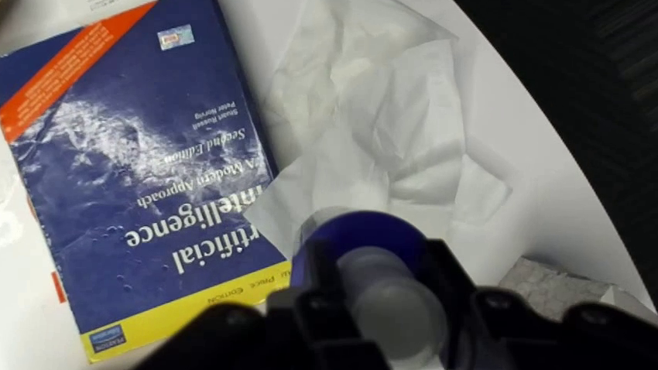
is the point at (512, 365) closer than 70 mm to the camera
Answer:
No.
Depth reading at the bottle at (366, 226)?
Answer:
179 mm.
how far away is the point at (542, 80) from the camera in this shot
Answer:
1315 mm.
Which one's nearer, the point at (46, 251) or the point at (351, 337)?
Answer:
The point at (351, 337).
